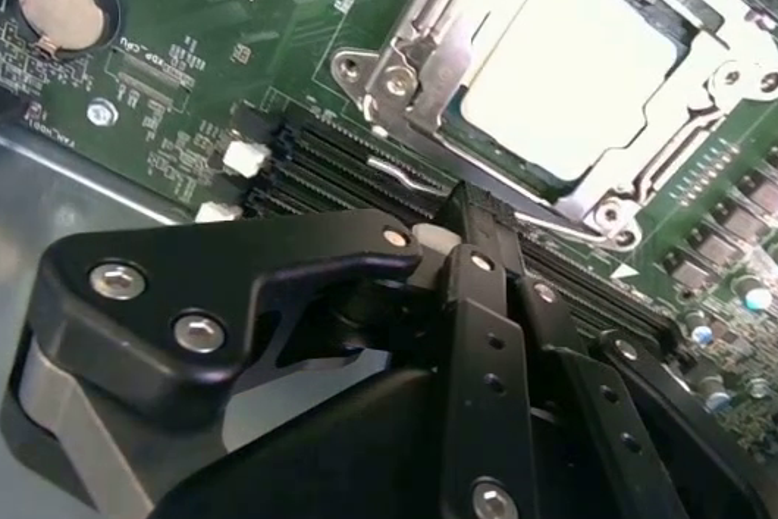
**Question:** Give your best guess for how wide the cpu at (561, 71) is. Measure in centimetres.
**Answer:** 4cm

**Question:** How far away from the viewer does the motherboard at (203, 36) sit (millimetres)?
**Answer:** 148mm

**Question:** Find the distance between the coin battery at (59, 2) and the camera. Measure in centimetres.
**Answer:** 14cm

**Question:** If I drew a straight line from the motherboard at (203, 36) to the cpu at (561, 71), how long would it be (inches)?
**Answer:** 4in

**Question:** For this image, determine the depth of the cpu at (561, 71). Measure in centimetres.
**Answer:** 14cm

